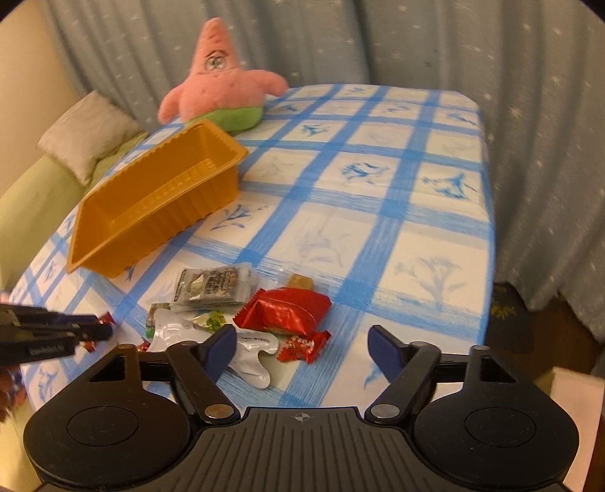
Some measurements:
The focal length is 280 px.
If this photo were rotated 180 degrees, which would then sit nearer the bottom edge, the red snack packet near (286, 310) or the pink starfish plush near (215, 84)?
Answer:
the pink starfish plush
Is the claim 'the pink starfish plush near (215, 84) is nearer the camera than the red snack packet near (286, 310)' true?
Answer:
no
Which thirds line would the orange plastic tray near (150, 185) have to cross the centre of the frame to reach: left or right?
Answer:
right
